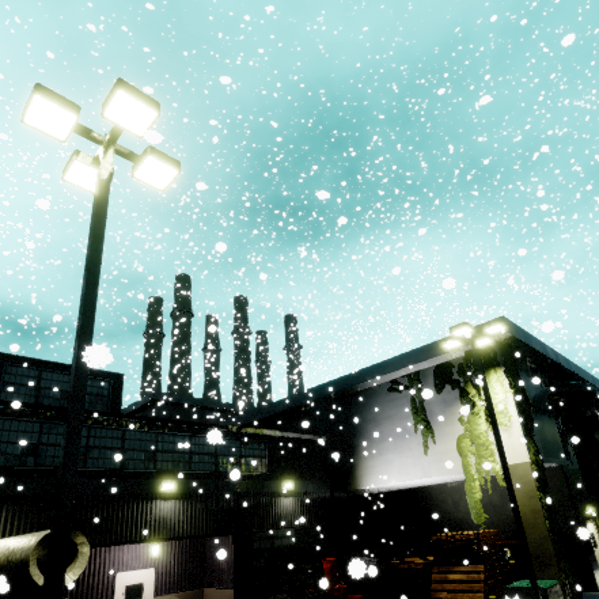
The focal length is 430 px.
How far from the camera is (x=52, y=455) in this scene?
13.4 m

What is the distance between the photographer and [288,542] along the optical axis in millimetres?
18032

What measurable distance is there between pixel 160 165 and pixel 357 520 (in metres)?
23.9

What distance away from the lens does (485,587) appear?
514 inches

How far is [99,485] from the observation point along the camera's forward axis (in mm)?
13848

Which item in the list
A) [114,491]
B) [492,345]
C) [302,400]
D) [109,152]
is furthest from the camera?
[302,400]

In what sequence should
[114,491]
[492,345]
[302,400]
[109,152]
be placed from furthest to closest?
[302,400], [492,345], [114,491], [109,152]

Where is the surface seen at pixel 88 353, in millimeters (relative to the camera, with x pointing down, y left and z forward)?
(307, 1110, 2309)

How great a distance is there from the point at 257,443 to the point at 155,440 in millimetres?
4902

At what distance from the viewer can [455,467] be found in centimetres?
1791

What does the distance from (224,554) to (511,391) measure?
1559 centimetres

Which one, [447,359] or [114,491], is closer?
[114,491]

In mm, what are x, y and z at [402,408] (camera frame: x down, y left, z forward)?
(5476, -5099, 20719)

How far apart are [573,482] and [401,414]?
29.1 feet

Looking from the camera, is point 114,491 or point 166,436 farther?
point 166,436

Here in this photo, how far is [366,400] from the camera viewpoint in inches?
885

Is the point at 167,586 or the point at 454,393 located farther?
the point at 454,393

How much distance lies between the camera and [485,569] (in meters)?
13.5

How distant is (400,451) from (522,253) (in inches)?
592

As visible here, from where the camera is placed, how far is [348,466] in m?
21.9

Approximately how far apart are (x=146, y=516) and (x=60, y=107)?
504 inches

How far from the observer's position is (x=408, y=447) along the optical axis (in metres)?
19.8

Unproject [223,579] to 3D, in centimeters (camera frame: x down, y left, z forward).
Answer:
(1103, 296, 1590)
